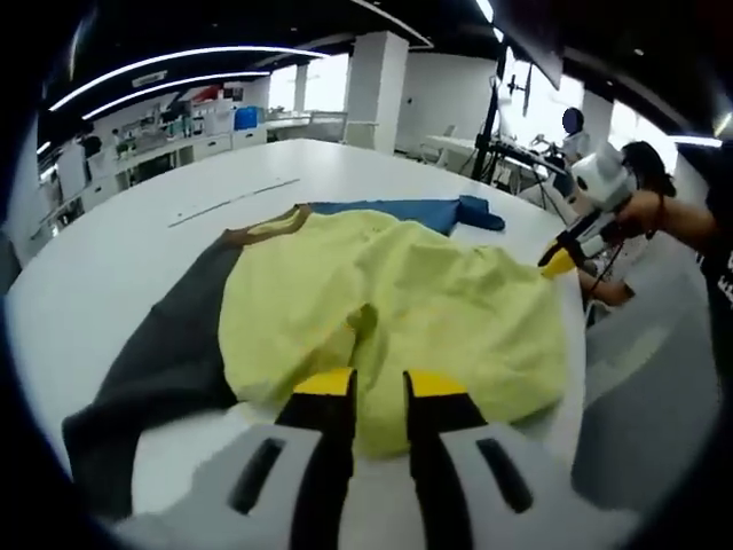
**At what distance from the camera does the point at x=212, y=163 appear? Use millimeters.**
635

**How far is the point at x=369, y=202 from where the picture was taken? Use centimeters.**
40.7

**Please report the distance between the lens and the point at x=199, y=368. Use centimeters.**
12.9

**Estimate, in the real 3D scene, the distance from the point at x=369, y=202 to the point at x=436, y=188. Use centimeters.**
21.3

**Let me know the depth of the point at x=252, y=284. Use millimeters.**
212

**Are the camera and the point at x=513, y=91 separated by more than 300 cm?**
nope

